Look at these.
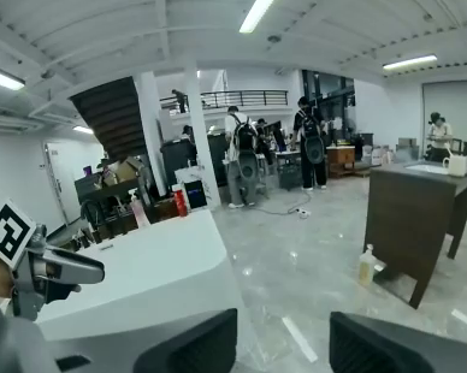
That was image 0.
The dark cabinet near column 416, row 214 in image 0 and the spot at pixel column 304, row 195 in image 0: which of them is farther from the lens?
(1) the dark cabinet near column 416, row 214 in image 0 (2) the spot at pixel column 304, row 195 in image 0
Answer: (2)
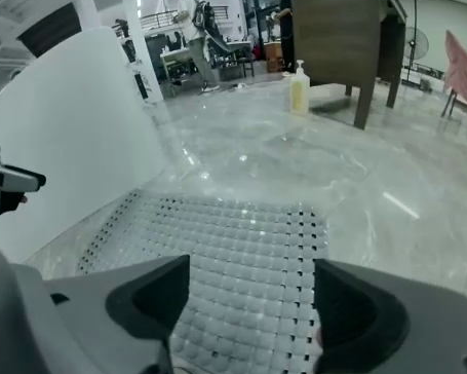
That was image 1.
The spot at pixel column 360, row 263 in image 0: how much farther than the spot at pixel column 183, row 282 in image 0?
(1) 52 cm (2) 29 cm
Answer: (2)
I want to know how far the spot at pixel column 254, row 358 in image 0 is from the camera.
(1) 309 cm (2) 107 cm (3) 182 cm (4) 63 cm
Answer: (4)
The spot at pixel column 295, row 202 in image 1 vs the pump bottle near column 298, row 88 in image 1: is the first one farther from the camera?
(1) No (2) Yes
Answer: (1)
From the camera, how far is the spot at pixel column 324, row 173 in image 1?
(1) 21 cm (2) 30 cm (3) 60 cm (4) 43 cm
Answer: (4)
